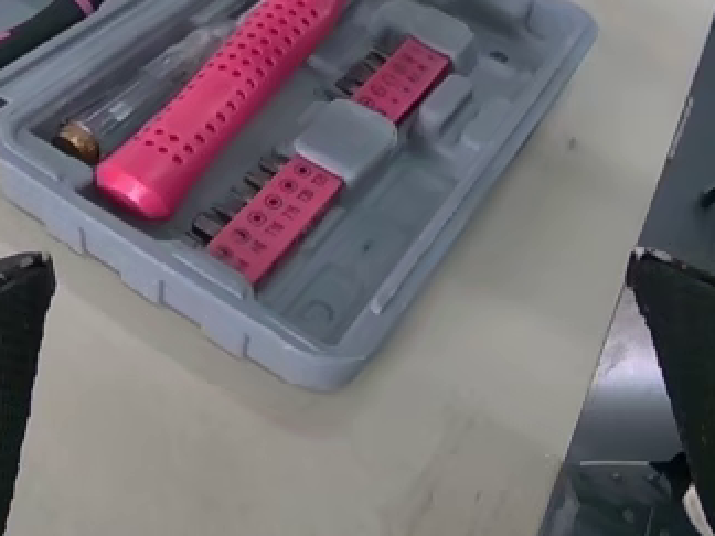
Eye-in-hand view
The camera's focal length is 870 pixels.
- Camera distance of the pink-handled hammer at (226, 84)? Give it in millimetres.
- 237 mm
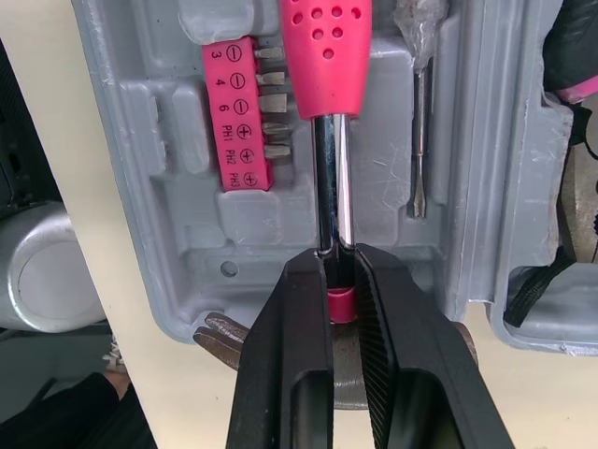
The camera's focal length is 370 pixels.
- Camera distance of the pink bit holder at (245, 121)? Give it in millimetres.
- 114 mm
